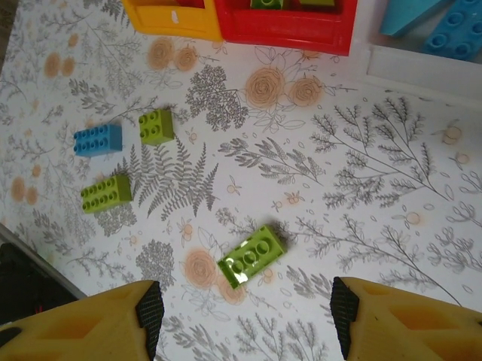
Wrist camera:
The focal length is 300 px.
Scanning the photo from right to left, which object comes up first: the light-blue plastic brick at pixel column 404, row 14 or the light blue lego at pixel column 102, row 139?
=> The light-blue plastic brick
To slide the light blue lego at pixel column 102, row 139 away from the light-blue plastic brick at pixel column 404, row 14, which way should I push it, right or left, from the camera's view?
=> Left
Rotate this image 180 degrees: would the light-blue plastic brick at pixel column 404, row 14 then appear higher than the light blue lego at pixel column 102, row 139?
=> No
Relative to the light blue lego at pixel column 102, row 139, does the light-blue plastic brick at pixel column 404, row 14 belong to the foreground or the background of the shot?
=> The foreground
